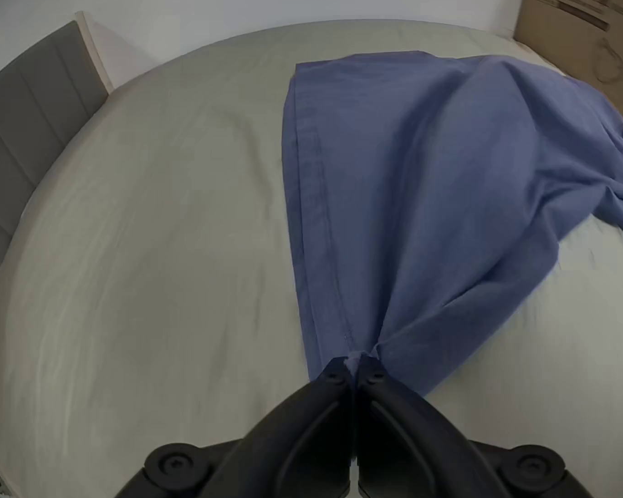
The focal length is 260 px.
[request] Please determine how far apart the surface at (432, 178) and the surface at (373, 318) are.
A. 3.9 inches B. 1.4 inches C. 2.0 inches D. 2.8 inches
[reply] A. 3.9 inches
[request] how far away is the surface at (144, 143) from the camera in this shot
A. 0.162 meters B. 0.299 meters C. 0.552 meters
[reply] B. 0.299 meters
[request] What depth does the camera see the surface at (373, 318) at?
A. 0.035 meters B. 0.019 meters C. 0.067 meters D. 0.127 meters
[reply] D. 0.127 meters
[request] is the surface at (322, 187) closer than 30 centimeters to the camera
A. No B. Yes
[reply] B. Yes
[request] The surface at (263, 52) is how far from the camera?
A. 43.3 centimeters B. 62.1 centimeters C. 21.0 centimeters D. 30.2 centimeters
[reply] A. 43.3 centimeters
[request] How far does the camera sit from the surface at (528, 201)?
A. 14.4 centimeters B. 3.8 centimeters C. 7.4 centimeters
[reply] A. 14.4 centimeters
